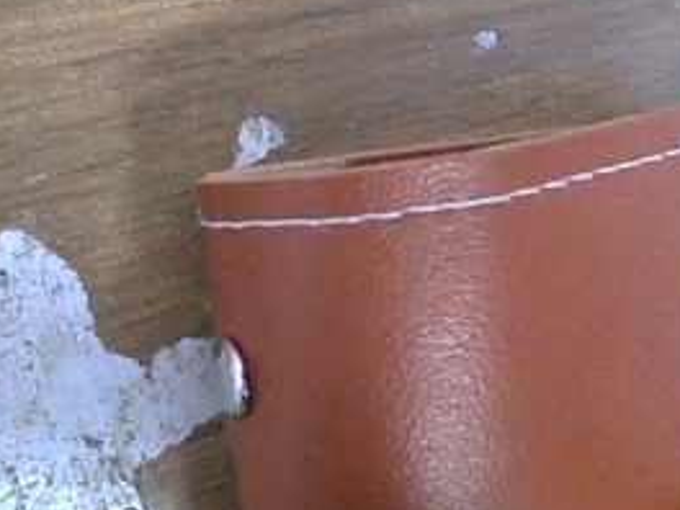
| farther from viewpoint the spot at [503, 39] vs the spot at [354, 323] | The spot at [503, 39] |
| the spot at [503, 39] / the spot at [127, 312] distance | 4.7 cm |
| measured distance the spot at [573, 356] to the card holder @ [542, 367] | 0.4 cm |
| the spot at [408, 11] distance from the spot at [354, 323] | 3.5 cm |
